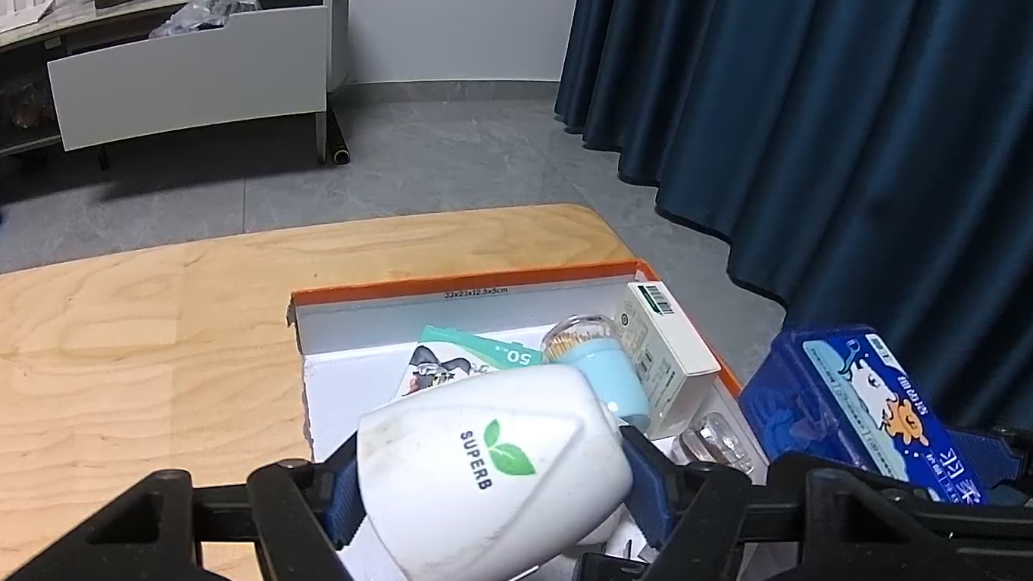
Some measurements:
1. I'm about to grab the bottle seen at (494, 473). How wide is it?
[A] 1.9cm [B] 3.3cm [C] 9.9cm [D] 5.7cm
[D] 5.7cm
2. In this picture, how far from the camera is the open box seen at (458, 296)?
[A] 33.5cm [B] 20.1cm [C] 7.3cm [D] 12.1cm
[A] 33.5cm
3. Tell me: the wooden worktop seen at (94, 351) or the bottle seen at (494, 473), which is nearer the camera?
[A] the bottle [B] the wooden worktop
[A] the bottle
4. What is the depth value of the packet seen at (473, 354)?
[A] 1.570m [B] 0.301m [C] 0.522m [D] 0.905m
[B] 0.301m
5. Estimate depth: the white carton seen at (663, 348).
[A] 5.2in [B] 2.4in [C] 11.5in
[C] 11.5in
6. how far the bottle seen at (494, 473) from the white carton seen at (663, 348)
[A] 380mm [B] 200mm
[B] 200mm
